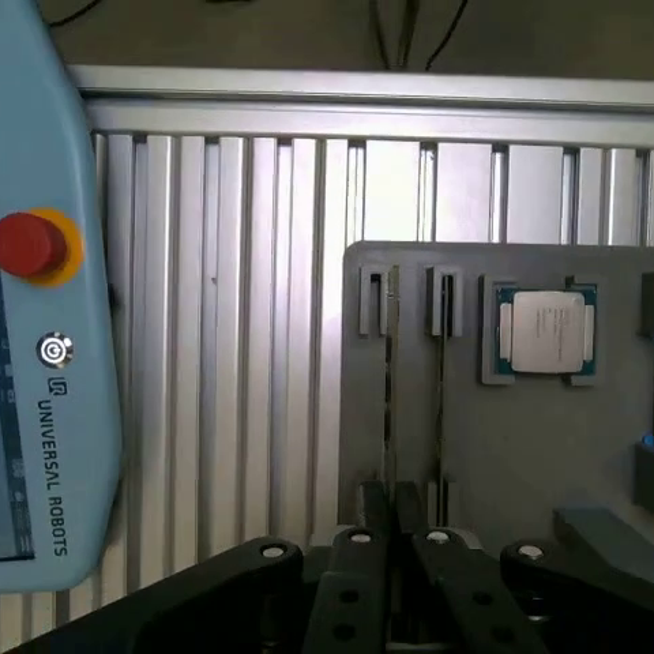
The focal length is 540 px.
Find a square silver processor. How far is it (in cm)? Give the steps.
Pixel: (545, 326)
Edges: (499, 331), (593, 331)
Span in the image = 593 - 499 = 94 px
True span: about 4.9 cm
Distance = focal length * true span / span in the image = 540 * 4.9 / 94 = 28.1 cm
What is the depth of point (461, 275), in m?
0.264
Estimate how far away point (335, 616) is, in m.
0.079
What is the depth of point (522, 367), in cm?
27.6
